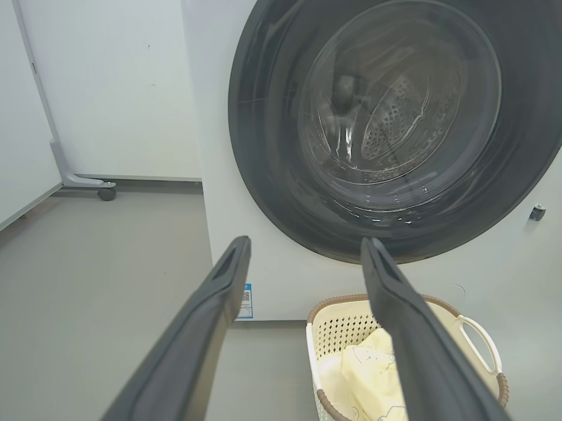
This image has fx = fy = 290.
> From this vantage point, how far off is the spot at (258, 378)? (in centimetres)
54.5 cm.
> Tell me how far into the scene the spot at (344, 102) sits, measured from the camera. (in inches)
17.0 in.
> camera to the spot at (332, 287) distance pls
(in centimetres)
56.8 cm.
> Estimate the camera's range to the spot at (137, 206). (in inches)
43.3 in.
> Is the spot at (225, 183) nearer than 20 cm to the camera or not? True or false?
False.
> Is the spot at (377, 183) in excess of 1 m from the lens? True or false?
False.
